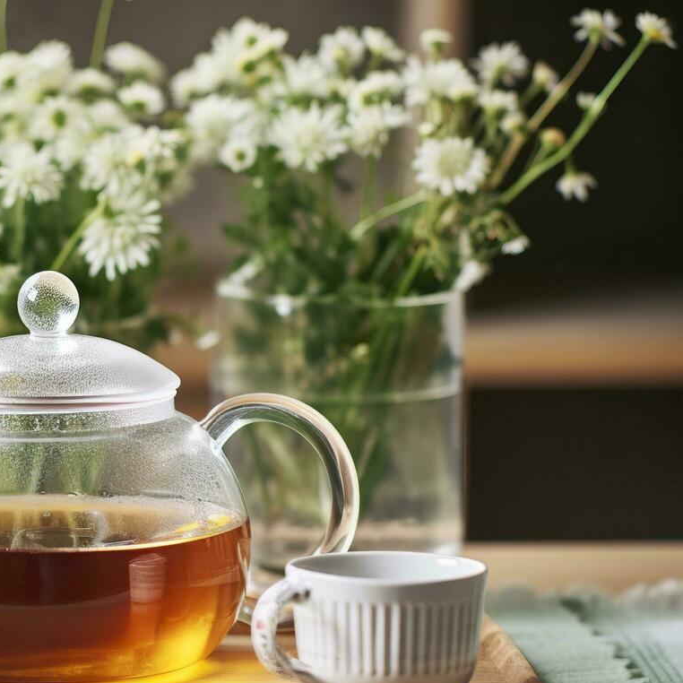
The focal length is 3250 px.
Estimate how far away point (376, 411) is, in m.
1.338
